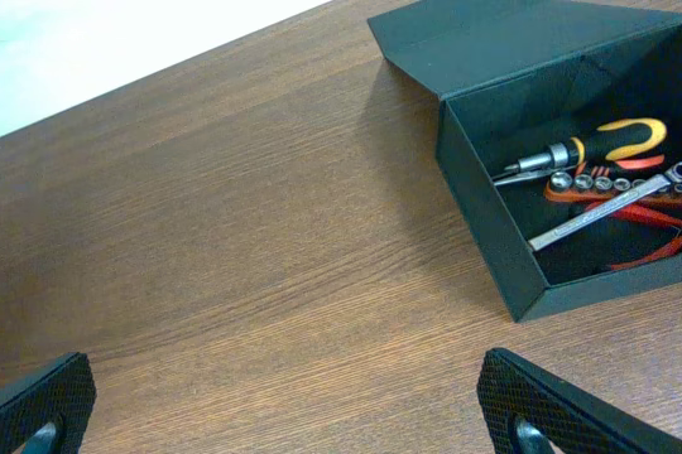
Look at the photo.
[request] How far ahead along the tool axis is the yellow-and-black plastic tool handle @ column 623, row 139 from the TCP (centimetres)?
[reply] 26.2 cm
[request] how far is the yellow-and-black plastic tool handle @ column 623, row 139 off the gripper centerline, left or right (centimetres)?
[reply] Right by 27.6 cm
